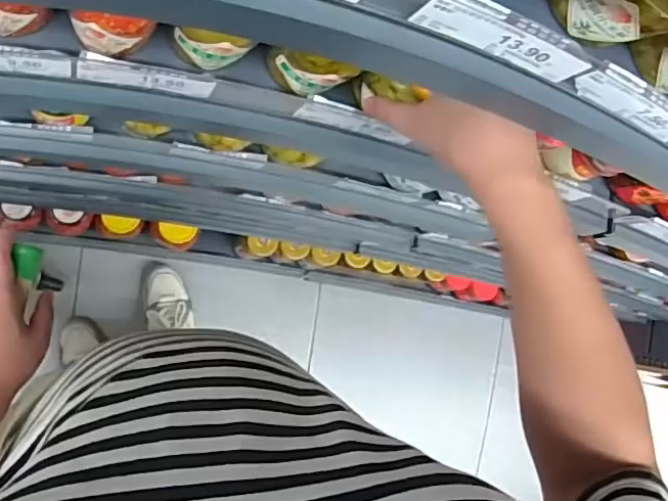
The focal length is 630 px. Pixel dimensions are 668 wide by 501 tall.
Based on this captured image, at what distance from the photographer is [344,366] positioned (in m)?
1.61

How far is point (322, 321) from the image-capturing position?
1.57 m

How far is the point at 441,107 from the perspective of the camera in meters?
0.42

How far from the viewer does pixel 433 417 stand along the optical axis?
64.48 inches

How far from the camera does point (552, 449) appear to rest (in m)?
0.41

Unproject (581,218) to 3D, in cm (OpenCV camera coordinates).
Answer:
(26.8, -4.4, 64.8)

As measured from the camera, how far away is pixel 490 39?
0.32 meters

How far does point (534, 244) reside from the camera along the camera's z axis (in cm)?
38.8

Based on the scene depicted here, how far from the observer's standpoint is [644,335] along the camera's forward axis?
1.53 metres

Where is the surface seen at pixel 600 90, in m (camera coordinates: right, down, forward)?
(0.161, -0.101, 0.345)

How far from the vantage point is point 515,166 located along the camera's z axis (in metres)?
0.39
